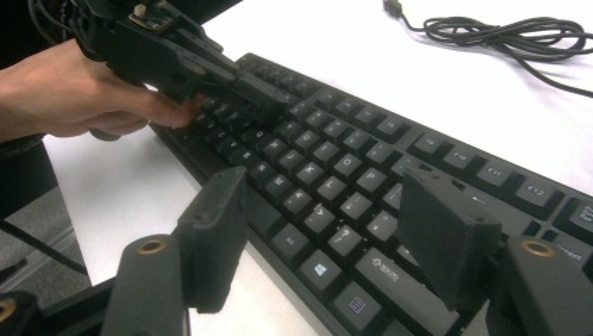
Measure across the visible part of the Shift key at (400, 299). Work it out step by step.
Real span ~ 1.7 cm
Edges: (392, 310), (415, 281)
Apparent span = sqrt((415 - 392)**2 + (310 - 281)**2) = 37 px
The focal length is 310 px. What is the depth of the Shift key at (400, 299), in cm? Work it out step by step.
Depth = focal length * real span / apparent span = 310 * 1.7 / 37 = 14.2 cm
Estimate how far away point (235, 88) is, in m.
0.22
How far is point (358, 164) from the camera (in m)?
0.18
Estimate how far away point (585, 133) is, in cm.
18.4
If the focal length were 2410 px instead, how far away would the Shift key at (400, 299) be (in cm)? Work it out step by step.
Depth = focal length * real span / apparent span = 2410 * 1.7 / 37 = 110.7 cm
